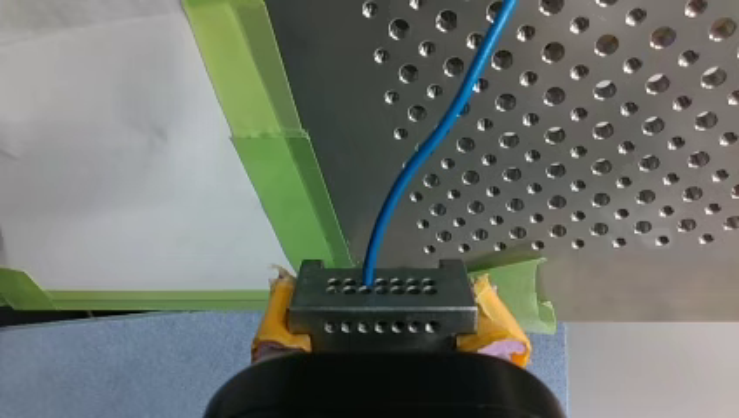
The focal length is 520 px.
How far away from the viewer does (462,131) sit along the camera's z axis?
0.824ft

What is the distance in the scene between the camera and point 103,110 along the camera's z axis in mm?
289

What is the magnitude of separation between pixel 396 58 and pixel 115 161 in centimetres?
18.7

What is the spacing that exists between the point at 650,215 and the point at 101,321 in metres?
0.408

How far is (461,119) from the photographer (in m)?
0.247

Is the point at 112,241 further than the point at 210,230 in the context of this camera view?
Yes

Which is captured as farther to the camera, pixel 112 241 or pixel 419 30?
pixel 112 241

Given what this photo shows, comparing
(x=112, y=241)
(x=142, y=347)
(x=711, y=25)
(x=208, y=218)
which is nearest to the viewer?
(x=711, y=25)

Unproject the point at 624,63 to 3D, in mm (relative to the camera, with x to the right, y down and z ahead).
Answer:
(103, -66, 215)

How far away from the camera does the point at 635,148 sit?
0.240 meters

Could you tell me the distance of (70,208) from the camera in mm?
356

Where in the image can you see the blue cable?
(436, 138)

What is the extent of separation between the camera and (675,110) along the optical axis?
224 millimetres

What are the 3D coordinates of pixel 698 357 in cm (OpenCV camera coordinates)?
(24.0, 9.9, 38.8)

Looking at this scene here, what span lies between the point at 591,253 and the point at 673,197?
51mm

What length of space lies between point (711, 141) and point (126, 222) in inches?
13.30

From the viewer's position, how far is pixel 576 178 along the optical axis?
0.843ft

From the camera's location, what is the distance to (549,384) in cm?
42.4
